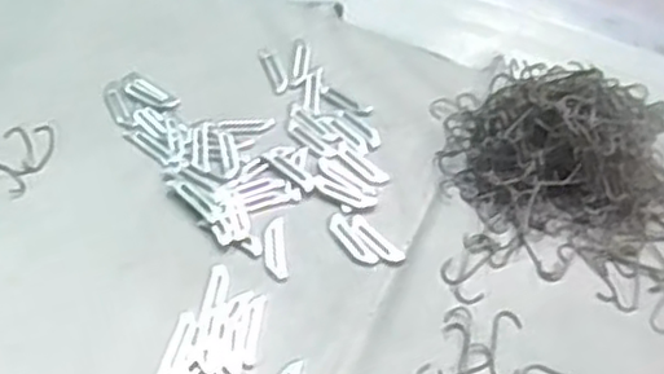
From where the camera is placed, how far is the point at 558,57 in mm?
590

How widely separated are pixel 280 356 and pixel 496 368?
0.377ft

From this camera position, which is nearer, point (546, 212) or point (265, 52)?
point (546, 212)

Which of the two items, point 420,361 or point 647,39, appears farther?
point 647,39

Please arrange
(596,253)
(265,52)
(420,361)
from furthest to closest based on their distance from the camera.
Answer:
1. (265,52)
2. (596,253)
3. (420,361)

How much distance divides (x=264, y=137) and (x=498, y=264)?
16.4cm

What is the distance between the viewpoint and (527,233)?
50.8 centimetres

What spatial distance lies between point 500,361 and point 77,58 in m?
0.335

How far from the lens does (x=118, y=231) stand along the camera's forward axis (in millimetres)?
500

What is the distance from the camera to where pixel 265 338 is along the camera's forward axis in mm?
459

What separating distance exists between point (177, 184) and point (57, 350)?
0.385 ft

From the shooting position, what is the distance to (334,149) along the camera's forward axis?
0.539 m

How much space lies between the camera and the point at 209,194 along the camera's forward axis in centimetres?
50.8

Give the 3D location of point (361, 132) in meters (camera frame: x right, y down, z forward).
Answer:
(0.019, -0.034, 0.544)

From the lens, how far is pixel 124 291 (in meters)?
0.475

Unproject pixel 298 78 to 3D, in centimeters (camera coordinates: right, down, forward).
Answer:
(-2.2, -7.2, 57.4)

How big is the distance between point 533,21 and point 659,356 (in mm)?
263

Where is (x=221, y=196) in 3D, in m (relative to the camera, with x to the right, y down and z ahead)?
(-0.065, 0.005, 0.511)

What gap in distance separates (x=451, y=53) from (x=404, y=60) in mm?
35

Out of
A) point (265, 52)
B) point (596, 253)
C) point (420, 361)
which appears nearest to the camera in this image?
point (420, 361)

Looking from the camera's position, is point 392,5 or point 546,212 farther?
point 392,5

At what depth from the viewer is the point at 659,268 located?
497 mm

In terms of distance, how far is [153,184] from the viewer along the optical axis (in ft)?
1.698
